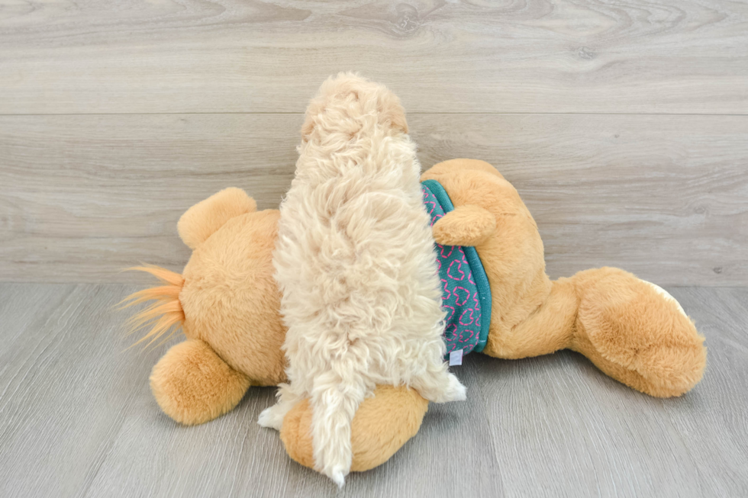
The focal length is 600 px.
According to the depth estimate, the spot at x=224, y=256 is 446 millimetres from the camera.
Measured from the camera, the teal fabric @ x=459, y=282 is 443 millimetres away.
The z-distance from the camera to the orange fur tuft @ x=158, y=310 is 456 millimetres.
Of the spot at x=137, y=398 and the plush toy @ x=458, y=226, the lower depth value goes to the plush toy @ x=458, y=226.
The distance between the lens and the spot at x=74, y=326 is 575 millimetres.
